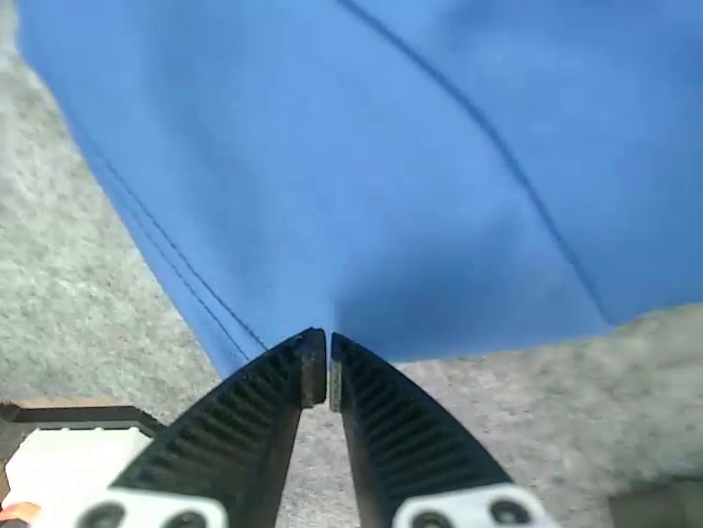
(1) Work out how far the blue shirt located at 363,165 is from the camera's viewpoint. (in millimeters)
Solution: Close to 112 millimeters.
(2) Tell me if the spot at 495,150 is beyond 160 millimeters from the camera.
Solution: no
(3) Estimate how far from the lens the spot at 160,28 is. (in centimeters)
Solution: Looks like 10.0 centimeters.
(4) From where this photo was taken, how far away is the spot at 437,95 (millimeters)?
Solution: 101 millimeters, roughly.
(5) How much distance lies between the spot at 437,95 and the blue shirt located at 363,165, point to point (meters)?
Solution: Best guess: 0.022 meters.
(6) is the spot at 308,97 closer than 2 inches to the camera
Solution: no
